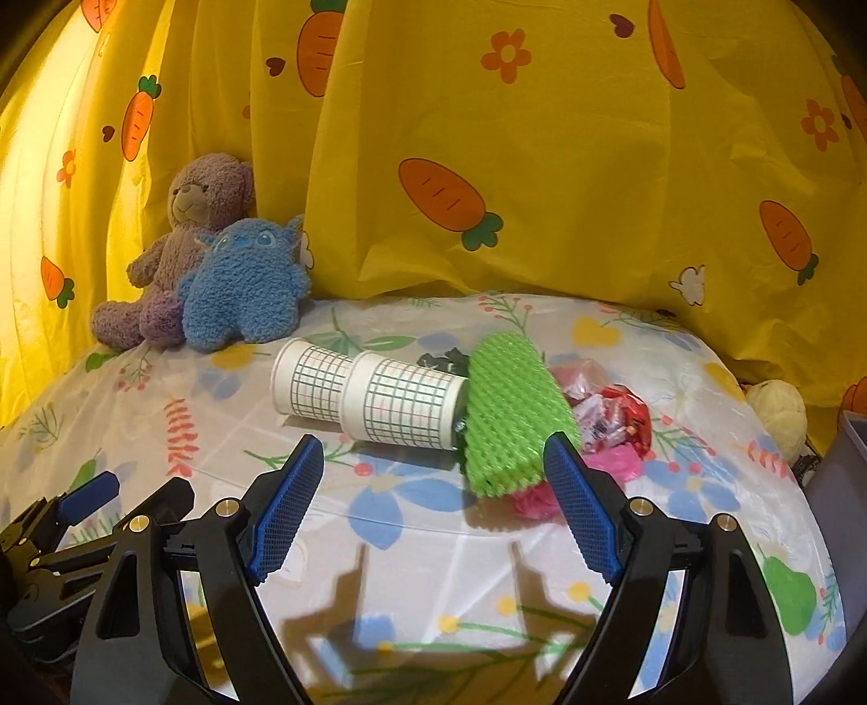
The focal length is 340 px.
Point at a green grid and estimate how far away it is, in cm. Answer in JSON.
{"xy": [374, 399], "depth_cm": 21.6}
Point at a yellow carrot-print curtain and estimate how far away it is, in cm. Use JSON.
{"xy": [542, 163], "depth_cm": 34.0}
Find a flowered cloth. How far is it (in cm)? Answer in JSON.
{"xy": [434, 543], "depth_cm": 18.1}
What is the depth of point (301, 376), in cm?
24.5
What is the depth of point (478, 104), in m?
0.343
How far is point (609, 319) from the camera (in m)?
0.383
